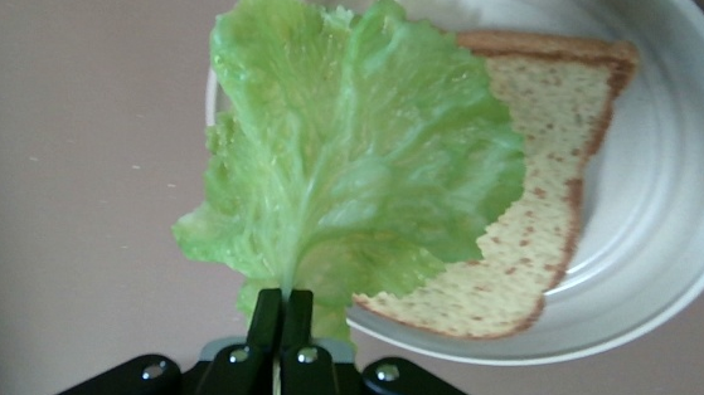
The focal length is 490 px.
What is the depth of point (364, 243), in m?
0.161
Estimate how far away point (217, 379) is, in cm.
10.9
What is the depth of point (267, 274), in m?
0.160
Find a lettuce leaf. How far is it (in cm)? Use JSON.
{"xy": [354, 155], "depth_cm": 15.6}
